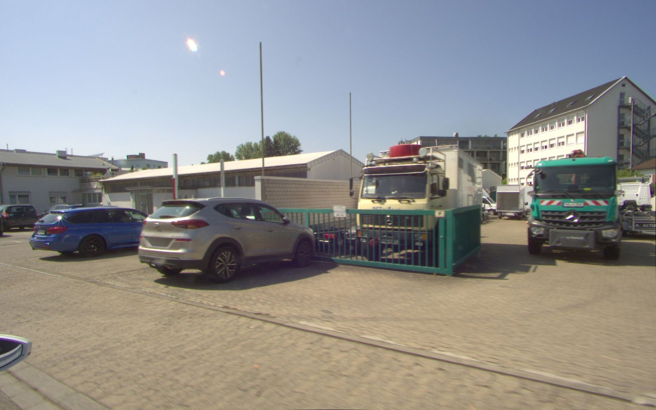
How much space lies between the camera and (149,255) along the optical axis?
20.8 ft

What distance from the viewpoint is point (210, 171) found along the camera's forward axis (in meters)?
25.7

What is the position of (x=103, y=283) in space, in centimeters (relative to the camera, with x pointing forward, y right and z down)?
(642, -431, 133)

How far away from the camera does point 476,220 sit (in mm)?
10599

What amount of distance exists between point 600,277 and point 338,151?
1808cm

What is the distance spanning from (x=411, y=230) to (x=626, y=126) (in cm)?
6326

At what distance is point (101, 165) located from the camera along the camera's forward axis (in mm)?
38627

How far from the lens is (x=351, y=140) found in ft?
54.8

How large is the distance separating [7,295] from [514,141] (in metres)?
80.3

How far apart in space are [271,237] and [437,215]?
3877mm

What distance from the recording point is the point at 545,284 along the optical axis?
7.14 m

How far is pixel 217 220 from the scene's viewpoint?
6.45 meters

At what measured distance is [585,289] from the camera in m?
6.75

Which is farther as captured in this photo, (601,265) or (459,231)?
(601,265)

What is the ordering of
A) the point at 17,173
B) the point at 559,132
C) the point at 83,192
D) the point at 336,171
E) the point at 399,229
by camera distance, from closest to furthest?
the point at 399,229 < the point at 336,171 < the point at 17,173 < the point at 83,192 < the point at 559,132

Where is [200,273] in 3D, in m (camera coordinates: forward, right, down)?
(7.58, -2.88, 1.36)

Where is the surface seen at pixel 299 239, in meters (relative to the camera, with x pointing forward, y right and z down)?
(8.52, -0.73, 0.68)

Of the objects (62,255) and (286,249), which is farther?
(62,255)

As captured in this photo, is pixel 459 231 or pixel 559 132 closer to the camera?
pixel 459 231

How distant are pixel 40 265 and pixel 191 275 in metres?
4.39

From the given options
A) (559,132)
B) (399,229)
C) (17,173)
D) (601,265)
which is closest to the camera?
(399,229)

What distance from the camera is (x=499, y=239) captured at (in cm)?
1727

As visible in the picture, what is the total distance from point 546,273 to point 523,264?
144 cm
